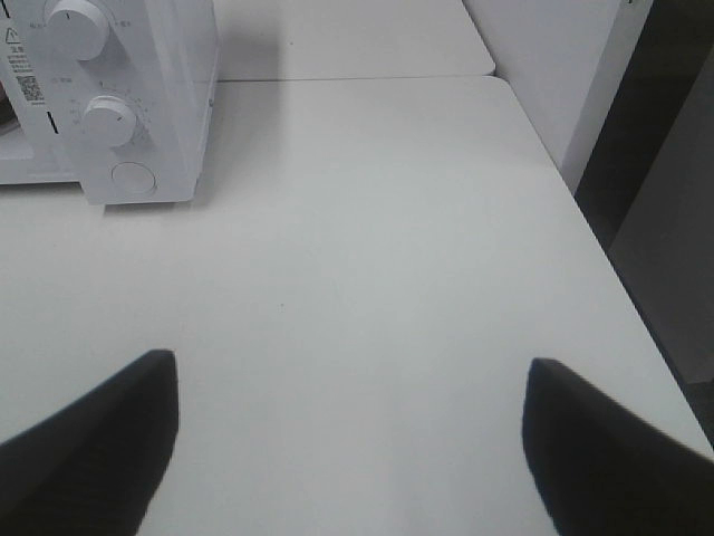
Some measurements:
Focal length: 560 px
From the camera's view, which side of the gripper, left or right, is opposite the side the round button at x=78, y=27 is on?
Right
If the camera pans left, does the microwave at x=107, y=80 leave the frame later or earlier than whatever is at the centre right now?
Later
